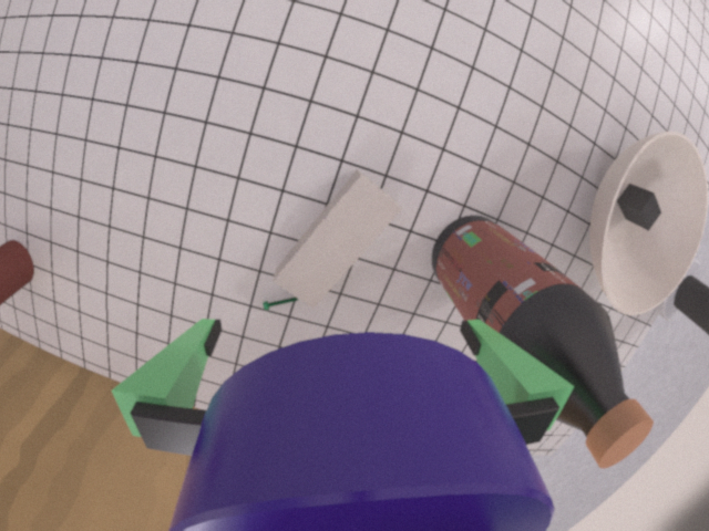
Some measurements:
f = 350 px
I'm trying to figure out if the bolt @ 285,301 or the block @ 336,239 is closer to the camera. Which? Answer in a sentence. It's the block.
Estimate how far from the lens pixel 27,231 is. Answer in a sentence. I'd say 23.2 cm.
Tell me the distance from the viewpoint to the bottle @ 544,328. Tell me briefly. About 14.6 cm.
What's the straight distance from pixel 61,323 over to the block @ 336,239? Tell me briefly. Around 30.4 cm, point to point.
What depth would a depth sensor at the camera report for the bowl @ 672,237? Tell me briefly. Roughly 27.1 cm.
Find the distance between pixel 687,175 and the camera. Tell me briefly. Approximately 23.3 cm.
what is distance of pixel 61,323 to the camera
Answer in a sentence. It's 27.5 cm away.
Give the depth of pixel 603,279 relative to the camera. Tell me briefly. Roughly 24.2 cm.
